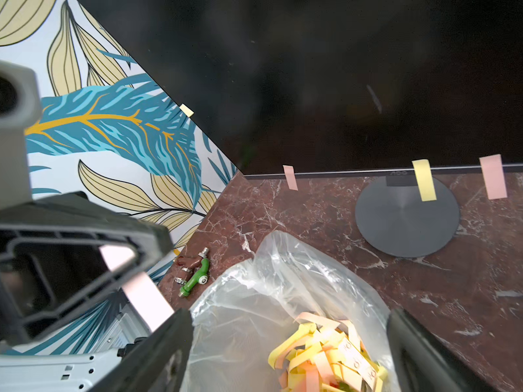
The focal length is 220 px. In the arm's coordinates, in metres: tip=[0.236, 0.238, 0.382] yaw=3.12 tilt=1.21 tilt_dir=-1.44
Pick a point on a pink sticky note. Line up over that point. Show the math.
Pink sticky note: pixel (147, 300)
Going straight down, the gripper lands at: (374, 374)
Offset right in the image: about -0.091 m
Offset up in the image: about 0.017 m
Image right, in the arm's axes = (cos(yaw), sin(yaw)) = (cos(3.12), sin(3.12)) = (-1.000, 0.022)
Image up, in the arm's axes = (-sin(yaw), cos(yaw)) = (-0.022, -1.000)
Move = offset right * image right + offset up * image up = -0.091 * (-1.000, 0.022) + 0.017 * (-0.022, -1.000) = (0.091, -0.019) m
Target = tip + move = (0.236, 0.238) + (0.091, -0.019) = (0.327, 0.219) m
Distance to move = sqrt(0.091^2 + (-0.019)^2) = 0.093 m
Lined up before moving (within 0.02 m)? 0.093 >= 0.02, so no
